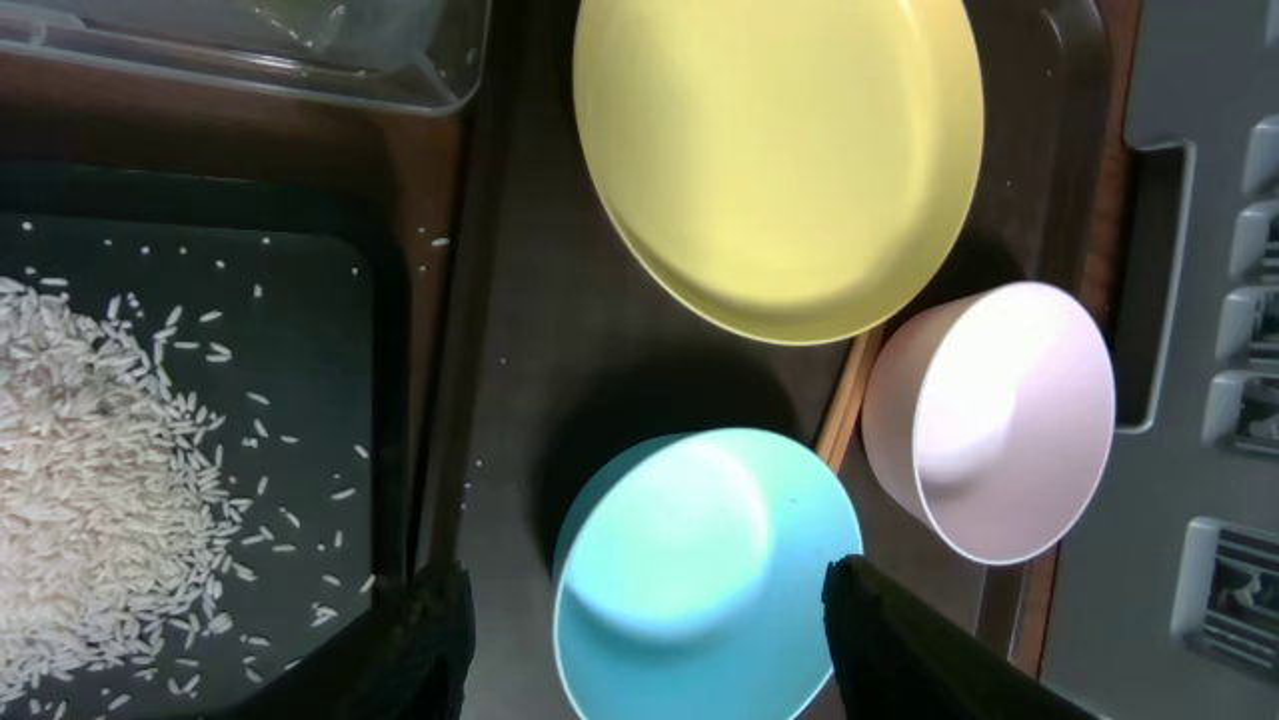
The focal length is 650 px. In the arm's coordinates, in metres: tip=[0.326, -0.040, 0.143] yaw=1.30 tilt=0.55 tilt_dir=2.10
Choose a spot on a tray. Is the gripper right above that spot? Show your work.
Tray: pixel (584, 369)
Where the gripper would land: (479, 427)
Offset right in the picture ≈ 0.038 m
Offset up in the picture ≈ 0.020 m
Picture right, in the arm's axes = (cos(yaw), sin(yaw)) = (cos(1.30), sin(1.30)) = (0.267, 0.964)
Picture up, in the arm's axes = (-sin(yaw), cos(yaw)) = (-0.964, 0.267)
Move = offset right × picture right + offset up × picture up = 0.038 × (0.267, 0.964) + 0.020 × (-0.964, 0.267) = (-0.009, 0.042) m
Goal = tip + move = (0.326, -0.040) + (-0.009, 0.042) = (0.317, 0.002) m
Distance to move = √((-0.009)² + 0.042²) = 0.043 m
Lined up (within 0.02 m)? 0.043 ≥ 0.02, so no
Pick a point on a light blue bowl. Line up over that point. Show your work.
Light blue bowl: pixel (708, 529)
Where the gripper would land: (479, 427)
Offset right in the picture ≈ 0.092 m
Offset up in the picture ≈ -0.048 m
Picture right, in the arm's axes = (cos(yaw), sin(yaw)) = (cos(1.30), sin(1.30)) = (0.267, 0.964)
Picture up, in the arm's axes = (-sin(yaw), cos(yaw)) = (-0.964, 0.267)
Move = offset right × picture right + offset up × picture up = 0.092 × (0.267, 0.964) + (-0.048) × (-0.964, 0.267) = (0.071, 0.076) m
Goal = tip + move = (0.326, -0.040) + (0.071, 0.076) = (0.397, 0.036) m
Distance to move = √(0.071² + 0.076²) = 0.104 m
Lined up to begin with (within 0.02 m)? 0.104 ≥ 0.02, so no
